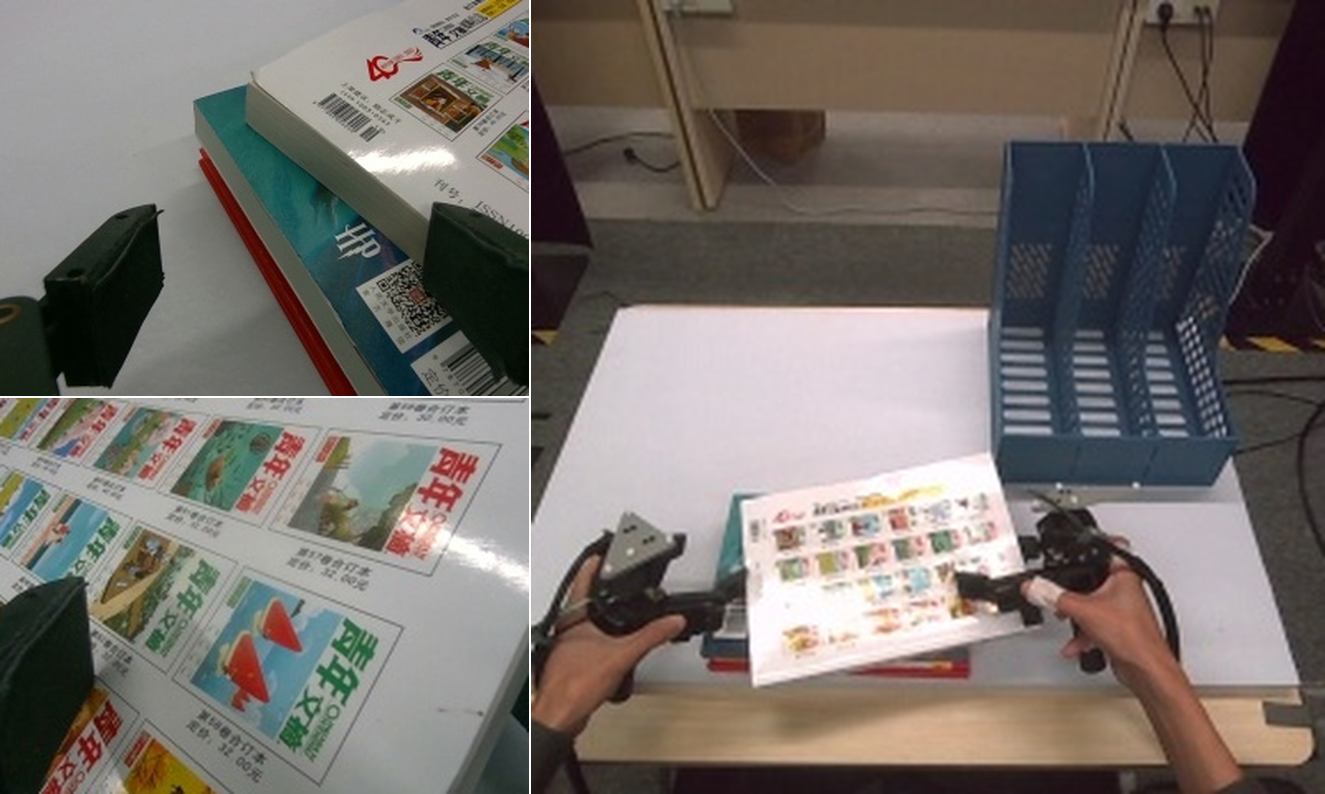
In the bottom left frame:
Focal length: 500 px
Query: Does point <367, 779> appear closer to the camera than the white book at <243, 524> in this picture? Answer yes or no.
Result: yes
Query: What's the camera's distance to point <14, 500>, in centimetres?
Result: 15.4 cm
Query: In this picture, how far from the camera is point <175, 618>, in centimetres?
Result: 8.9 cm
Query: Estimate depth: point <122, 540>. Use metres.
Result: 0.107 m
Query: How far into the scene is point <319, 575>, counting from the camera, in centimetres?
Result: 7.9 cm
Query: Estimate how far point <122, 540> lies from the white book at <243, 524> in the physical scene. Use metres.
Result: 0.031 m
